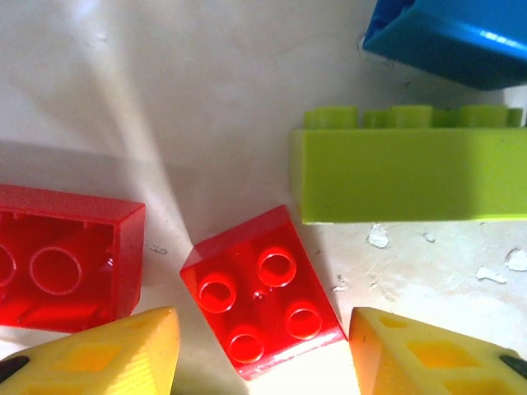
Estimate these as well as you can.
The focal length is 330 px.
- Looking at a see-through print of this image from the printed side, is the red lego at (x=251, y=280) to the left or right of the lime green brick at (x=422, y=162)?
= left
- Swiping on a touchscreen showing this image from the lime green brick at (x=422, y=162) straight over to the red lego at (x=251, y=280), would the swipe go left or right?
= left
- If you read the image row by row starting at the top edge, which of the red lego at (x=251, y=280) or the lime green brick at (x=422, y=162) comes up first?
= the lime green brick
- Trimming the image upward from its lower edge, which of the lime green brick at (x=422, y=162) or the red lego at (x=251, y=280) is the last to be trimmed off?
= the lime green brick
